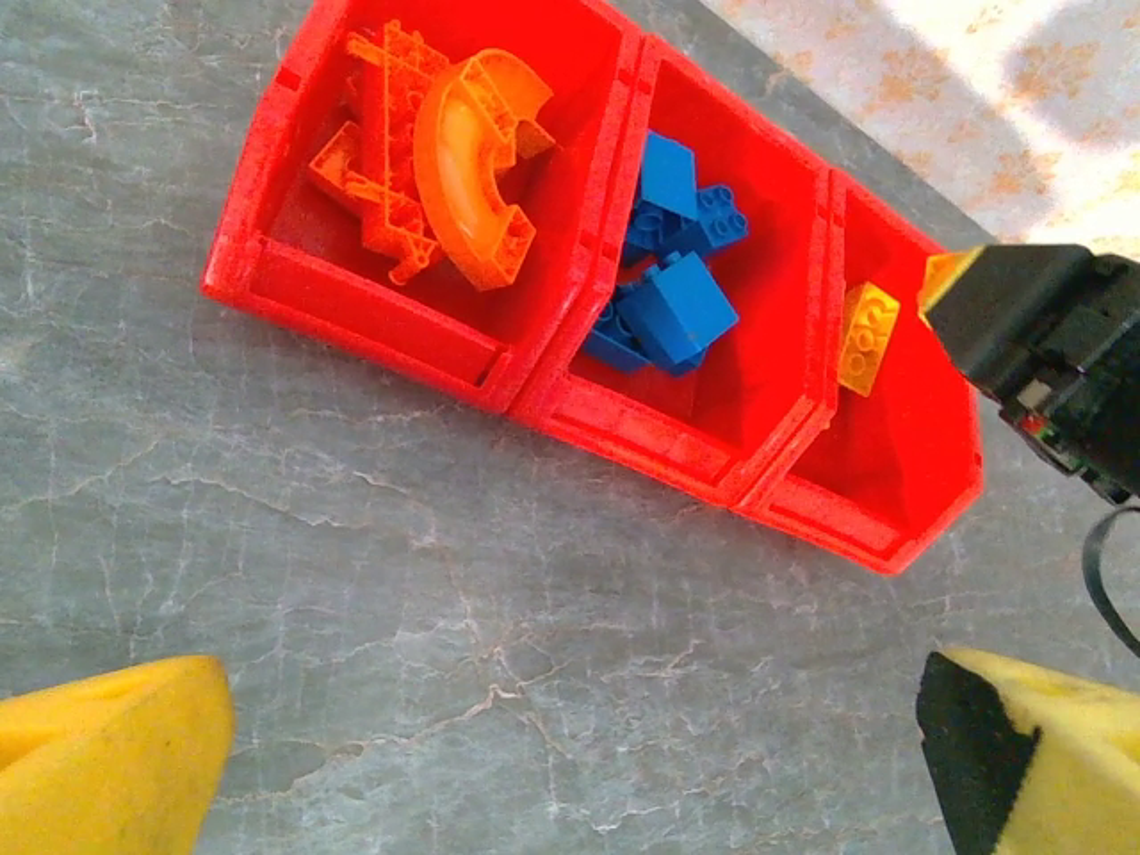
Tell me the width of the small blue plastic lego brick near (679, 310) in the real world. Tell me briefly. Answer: Somewhere near 4.4 cm.
